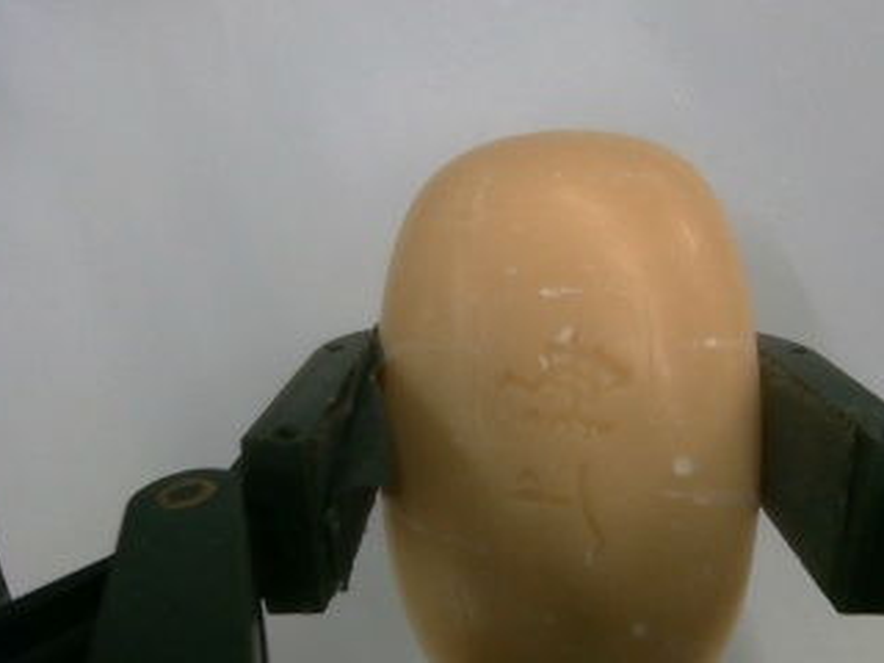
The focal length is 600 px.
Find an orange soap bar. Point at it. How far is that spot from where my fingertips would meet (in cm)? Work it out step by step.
Where the fingertips would meet: at (552, 366), depth: about 11.2 cm
Orange soap bar: at (567, 319), depth: about 7.0 cm
Ahead = object depth - fingertip depth = 7.0 - 11.2 = -4.2 cm
Right of the fingertips: about -0.2 cm
Down from the fingertips: about -0.8 cm
Distance = sqrt(ahead^2 + right^2 + down^2) = sqrt((-4.2)^2 + (-0.2)^2 + (-0.8)^2) = 4.3 cm
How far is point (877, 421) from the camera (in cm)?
6.7
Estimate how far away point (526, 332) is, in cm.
7.0
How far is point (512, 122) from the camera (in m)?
0.15
